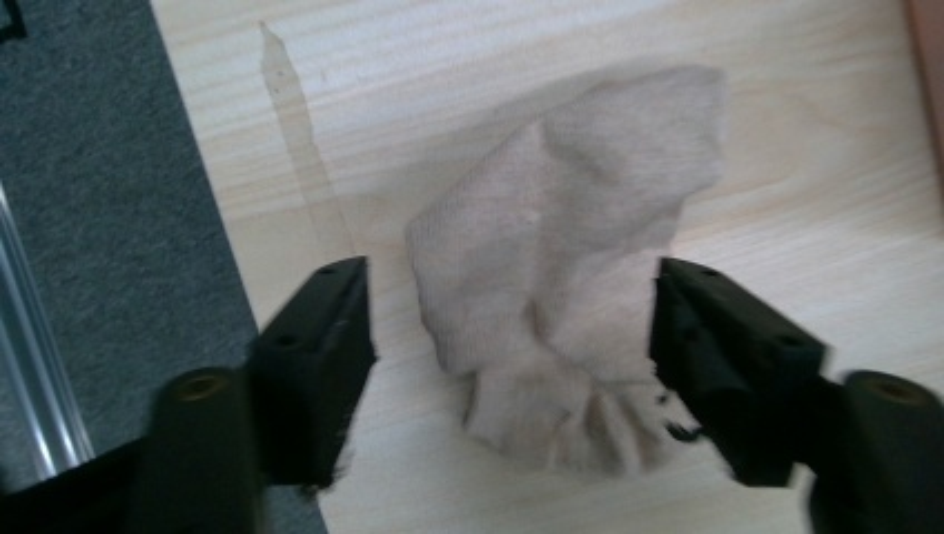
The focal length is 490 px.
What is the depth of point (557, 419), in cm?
15.8
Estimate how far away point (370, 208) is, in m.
0.151
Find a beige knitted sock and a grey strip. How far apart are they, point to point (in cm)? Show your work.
Beige knitted sock: pixel (539, 243), depth ≈ 13.3 cm
Grey strip: pixel (27, 345), depth ≈ 79.8 cm
Offset across the image ≈ 77.0 cm
Depth offset = 79.8 − 13.3 = 66.5 cm
Distance = √(offset across the image² + depth offset²) = √(77.0² + 66.5²) = 101.7 cm
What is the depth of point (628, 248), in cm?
13.4
